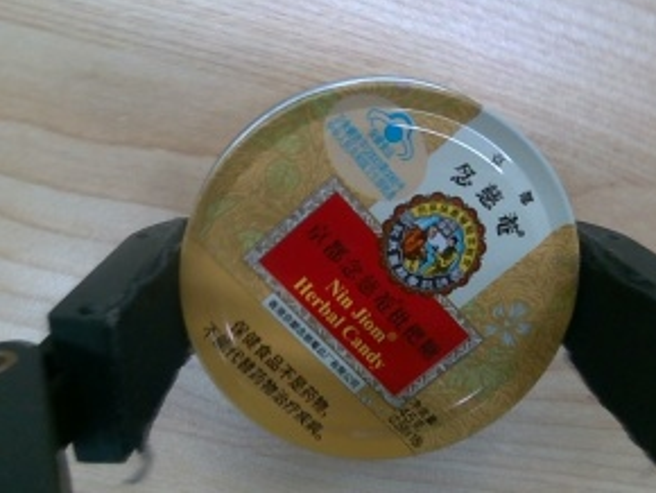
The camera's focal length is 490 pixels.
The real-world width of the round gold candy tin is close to 2.3 in.
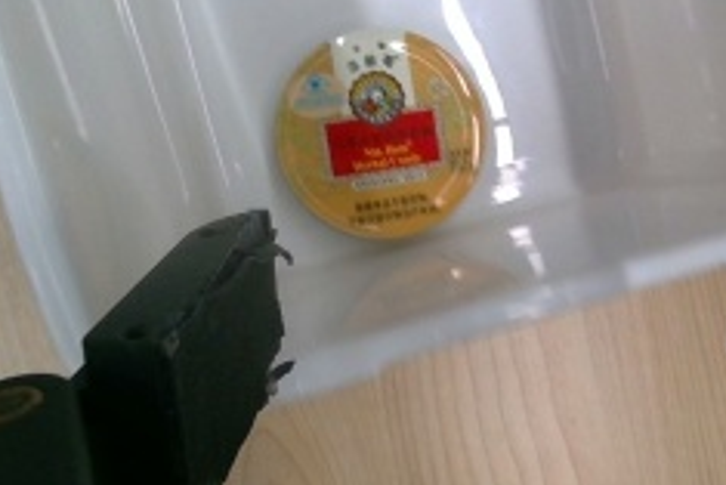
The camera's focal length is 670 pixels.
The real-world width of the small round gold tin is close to 2.8 in.
